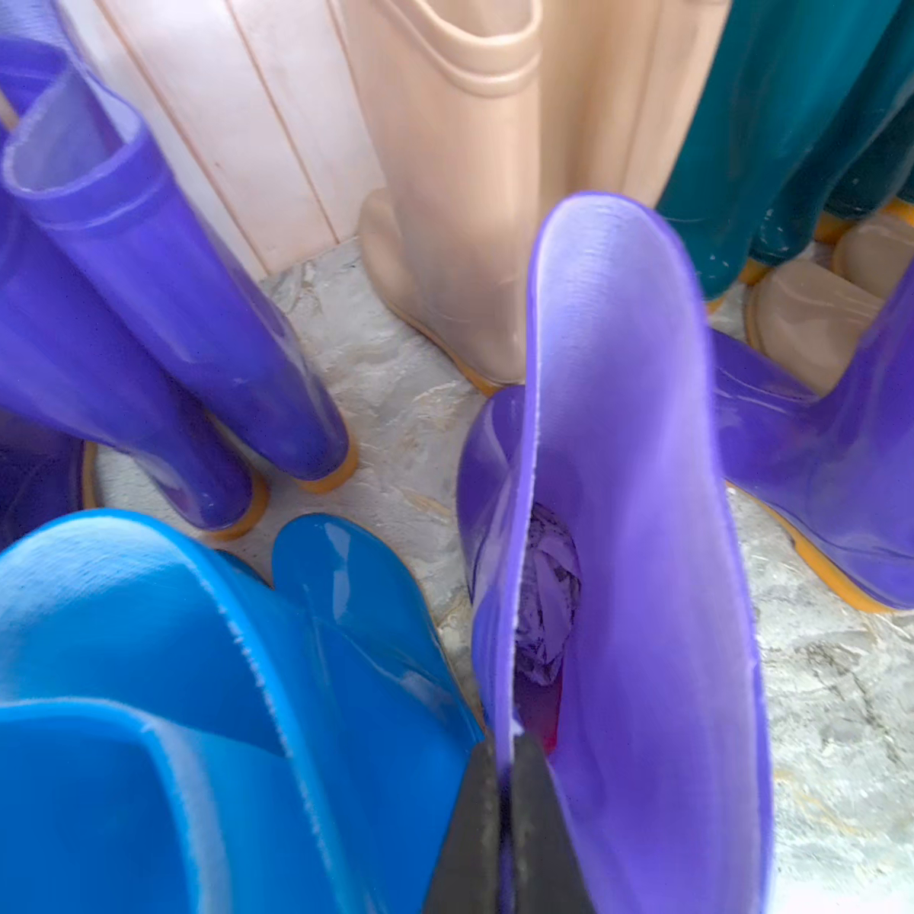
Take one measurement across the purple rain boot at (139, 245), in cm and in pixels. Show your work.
True span ≈ 4.5 cm
Opposite edges: (91, 283), (190, 207)
Apparent span = √((190 − 91)² + (283 − 207)²) = 125 px
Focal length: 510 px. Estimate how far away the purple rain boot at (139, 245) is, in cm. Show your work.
Distance = focal length × true span ÷ apparent span = 510 × 4.5 ÷ 125 = 18.4 cm
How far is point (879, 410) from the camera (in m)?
0.234
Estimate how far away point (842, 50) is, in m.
0.245
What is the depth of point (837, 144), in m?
0.315
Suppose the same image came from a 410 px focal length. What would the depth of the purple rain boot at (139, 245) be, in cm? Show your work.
Distance = focal length × true span ÷ apparent span = 410 × 4.5 ÷ 125 = 14.8 cm
